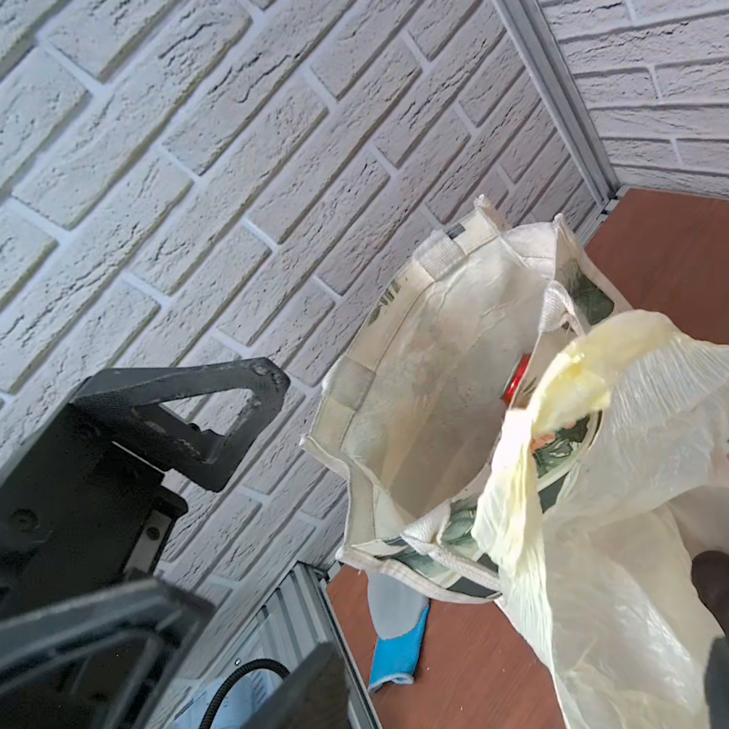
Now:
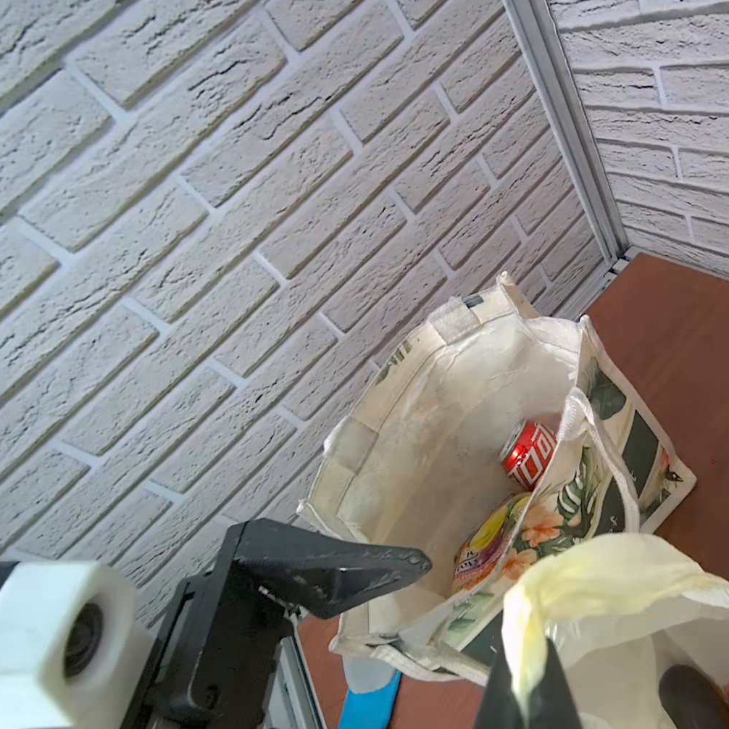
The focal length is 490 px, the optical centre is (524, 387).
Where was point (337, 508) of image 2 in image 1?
[340, 442]
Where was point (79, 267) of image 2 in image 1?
[76, 244]
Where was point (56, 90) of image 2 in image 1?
[33, 67]
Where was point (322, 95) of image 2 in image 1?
[291, 52]
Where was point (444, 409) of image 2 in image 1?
[441, 348]
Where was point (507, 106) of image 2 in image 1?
[479, 50]
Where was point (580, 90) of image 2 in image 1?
[551, 25]
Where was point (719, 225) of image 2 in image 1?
[705, 142]
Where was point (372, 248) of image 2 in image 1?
[358, 207]
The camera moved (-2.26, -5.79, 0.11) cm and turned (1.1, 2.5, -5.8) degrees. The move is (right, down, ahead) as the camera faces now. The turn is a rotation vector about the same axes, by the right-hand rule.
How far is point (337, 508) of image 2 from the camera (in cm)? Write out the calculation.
In image 1: (340, 442)
Lens distortion: small, but non-square pixels can throw off triangulation
Depth by eye: about 40.1 cm
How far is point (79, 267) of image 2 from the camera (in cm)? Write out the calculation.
In image 1: (76, 244)
Lens distortion: small, but non-square pixels can throw off triangulation
Depth by eye: about 44.3 cm
